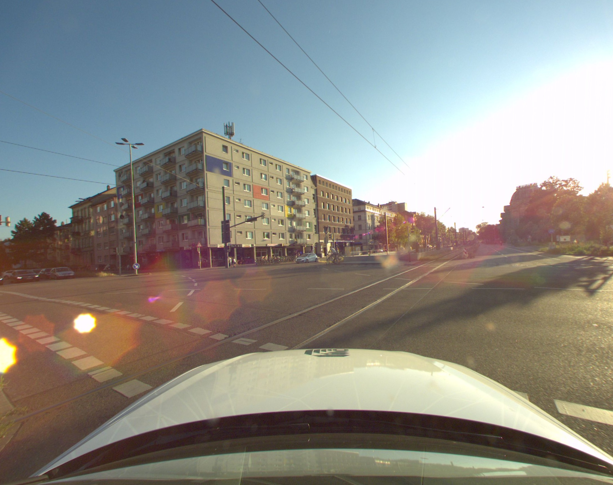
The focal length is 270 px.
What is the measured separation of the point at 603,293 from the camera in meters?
6.60

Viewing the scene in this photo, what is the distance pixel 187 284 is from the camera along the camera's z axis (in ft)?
46.9

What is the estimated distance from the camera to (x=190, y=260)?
4925 centimetres

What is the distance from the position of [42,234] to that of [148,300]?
286ft

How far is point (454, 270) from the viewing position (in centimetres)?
1430

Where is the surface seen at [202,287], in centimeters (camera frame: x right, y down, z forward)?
(-471, 205, 1257)

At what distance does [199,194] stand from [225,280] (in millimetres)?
32015

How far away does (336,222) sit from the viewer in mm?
74824

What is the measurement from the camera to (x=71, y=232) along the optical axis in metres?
71.5

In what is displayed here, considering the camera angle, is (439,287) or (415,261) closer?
(439,287)

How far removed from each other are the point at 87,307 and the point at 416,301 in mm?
9953

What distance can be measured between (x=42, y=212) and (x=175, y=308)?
9266 centimetres

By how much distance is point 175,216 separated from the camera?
47338 mm

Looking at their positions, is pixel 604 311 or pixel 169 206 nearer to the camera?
pixel 604 311

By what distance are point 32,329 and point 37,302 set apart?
6702mm

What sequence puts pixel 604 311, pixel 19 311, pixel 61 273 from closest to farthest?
1. pixel 604 311
2. pixel 19 311
3. pixel 61 273

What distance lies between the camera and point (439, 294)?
776 centimetres

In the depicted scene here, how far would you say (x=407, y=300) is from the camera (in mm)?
7165

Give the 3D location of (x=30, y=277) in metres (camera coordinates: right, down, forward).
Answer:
(-31.88, 4.08, 33.35)

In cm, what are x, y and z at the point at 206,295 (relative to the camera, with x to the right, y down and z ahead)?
(-368, 193, 1022)

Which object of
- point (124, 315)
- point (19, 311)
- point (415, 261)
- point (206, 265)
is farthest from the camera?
point (206, 265)

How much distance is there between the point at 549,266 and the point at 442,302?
41.3 ft

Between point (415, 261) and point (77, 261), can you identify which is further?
point (77, 261)
